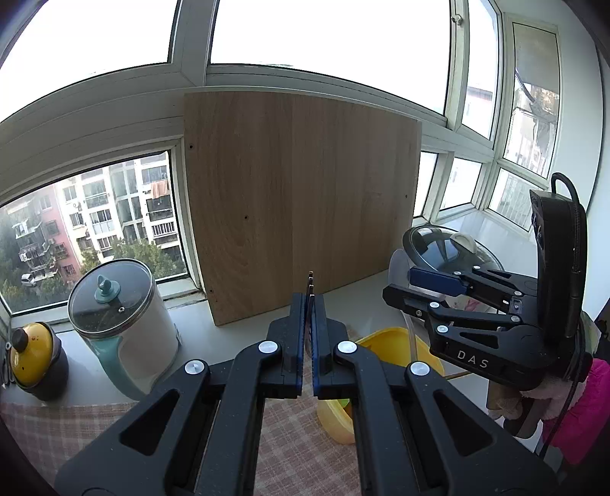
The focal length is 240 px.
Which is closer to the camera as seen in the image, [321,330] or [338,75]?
[321,330]

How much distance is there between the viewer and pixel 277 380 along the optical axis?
67mm

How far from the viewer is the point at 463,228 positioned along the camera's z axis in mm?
970

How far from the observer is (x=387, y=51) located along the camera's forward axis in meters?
0.47

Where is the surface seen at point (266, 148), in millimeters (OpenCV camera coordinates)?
(-62, -145, 346)

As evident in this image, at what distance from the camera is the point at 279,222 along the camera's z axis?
407 millimetres

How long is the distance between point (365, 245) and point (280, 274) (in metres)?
0.22

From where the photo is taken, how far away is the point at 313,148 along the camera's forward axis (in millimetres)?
387

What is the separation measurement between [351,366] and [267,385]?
29 mm

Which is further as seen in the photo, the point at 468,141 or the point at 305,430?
the point at 468,141

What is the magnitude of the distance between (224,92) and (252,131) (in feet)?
0.25

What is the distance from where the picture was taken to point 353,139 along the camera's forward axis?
42.1 cm

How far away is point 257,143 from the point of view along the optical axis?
1.101ft

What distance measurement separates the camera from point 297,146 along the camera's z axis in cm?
37.1

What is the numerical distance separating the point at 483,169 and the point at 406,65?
103.9cm

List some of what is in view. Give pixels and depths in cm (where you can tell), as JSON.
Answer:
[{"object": "small yellow-lidded jar", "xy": [32, 355]}, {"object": "wooden board", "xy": [297, 198], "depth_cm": 40.8}, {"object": "pink sleeve", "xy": [583, 411]}]

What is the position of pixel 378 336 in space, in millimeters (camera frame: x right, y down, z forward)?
(94, 122, 276)

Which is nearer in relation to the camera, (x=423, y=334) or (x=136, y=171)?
(x=136, y=171)
